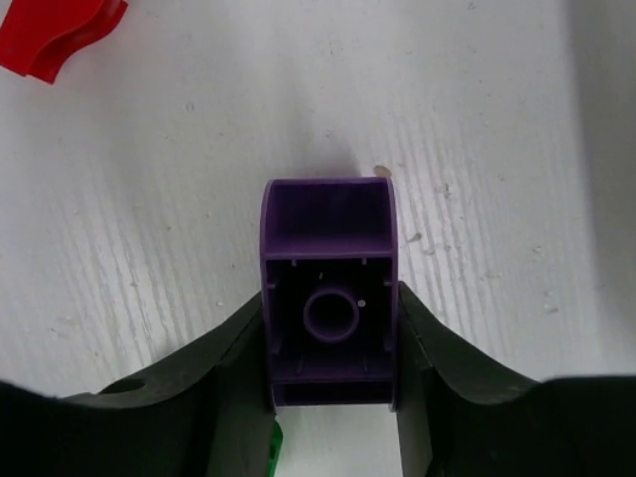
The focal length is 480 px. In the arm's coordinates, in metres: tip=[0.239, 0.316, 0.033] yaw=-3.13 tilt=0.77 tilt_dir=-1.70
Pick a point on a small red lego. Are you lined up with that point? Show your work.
Small red lego: pixel (63, 10)
Where the gripper would land if it went straight down: (337, 294)
Error right in the image ≈ -0.071 m
Error up in the image ≈ 0.081 m
Image right, in the arm's axes = (cos(yaw), sin(yaw)) = (cos(-3.13), sin(-3.13)) = (-1.000, -0.012)
Image up, in the arm's axes = (-sin(yaw), cos(yaw)) = (0.012, -1.000)
Move = error right · image right + error up · image up = -0.071 · (-1.000, -0.012) + 0.081 · (0.012, -1.000) = (0.072, -0.080) m
Goal = tip + move = (0.239, 0.316) + (0.072, -0.080) = (0.311, 0.236) m
Distance to move = √(0.072² + (-0.080)²) = 0.108 m
Lined up (within 0.02 m)? 0.108 ≥ 0.02, so no
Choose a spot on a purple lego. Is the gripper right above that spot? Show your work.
Purple lego: pixel (329, 229)
Where the gripper would land if it went straight down: (337, 294)
Error right in the image ≈ -0.005 m
Error up in the image ≈ 0.023 m
Image right, in the arm's axes = (cos(yaw), sin(yaw)) = (cos(-3.13), sin(-3.13)) = (-1.000, -0.012)
Image up, in the arm's axes = (-sin(yaw), cos(yaw)) = (0.012, -1.000)
Move = error right · image right + error up · image up = -0.005 · (-1.000, -0.012) + 0.023 · (0.012, -1.000) = (0.005, -0.023) m
Goal = tip + move = (0.239, 0.316) + (0.005, -0.023) = (0.244, 0.293) m
Distance to move = √(0.005² + (-0.023)²) = 0.024 m
Lined up (within 0.02 m)? 0.024 ≥ 0.02, so no
